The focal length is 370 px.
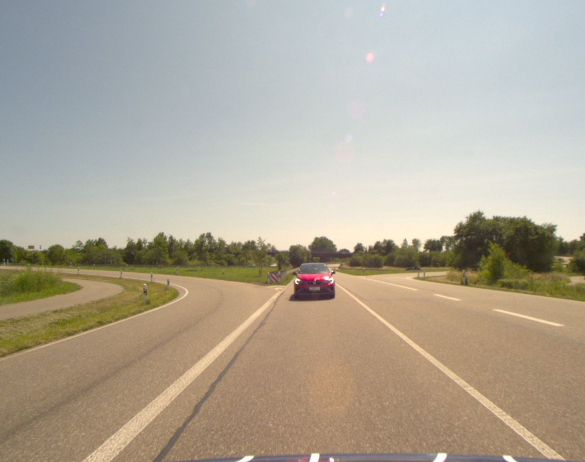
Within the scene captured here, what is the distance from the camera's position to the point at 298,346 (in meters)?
7.38

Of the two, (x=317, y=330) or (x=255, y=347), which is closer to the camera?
(x=255, y=347)

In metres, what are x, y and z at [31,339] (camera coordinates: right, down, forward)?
(-7.06, 2.98, 10.41)

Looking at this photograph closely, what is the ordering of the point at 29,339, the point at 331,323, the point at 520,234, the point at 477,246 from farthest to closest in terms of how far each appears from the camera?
the point at 477,246
the point at 520,234
the point at 29,339
the point at 331,323

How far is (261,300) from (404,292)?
24.4 feet

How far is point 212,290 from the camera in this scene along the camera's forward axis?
2624cm

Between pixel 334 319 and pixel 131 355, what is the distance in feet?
17.6

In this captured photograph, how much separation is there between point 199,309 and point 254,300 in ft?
9.91

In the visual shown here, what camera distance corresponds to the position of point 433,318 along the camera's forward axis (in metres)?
10.1

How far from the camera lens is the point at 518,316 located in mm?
10021

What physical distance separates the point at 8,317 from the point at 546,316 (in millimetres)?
17347

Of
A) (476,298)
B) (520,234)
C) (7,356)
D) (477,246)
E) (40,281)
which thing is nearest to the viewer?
(7,356)

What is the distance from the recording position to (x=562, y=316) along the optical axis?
973cm

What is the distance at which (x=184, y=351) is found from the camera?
7554mm

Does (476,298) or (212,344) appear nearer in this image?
(212,344)

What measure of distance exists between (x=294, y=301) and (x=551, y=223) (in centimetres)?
4149

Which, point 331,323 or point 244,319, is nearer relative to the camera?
point 331,323

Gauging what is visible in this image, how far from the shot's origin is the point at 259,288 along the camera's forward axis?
86.6 ft

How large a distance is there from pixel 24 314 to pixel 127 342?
8.41 m

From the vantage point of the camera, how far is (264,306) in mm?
14779

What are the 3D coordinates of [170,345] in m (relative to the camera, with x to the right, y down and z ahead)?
(-2.65, 2.53, 8.20)

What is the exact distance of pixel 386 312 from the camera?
11728 mm

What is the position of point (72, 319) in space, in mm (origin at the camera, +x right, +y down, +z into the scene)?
(-7941, 3266, 13901)
